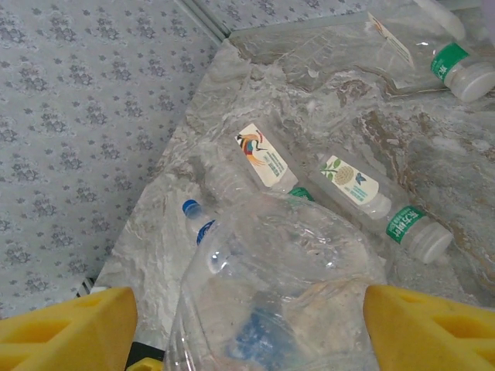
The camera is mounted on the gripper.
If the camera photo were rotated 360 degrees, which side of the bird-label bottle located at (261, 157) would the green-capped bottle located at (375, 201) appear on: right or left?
Right.
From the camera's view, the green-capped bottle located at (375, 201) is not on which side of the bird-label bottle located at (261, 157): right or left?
Left.
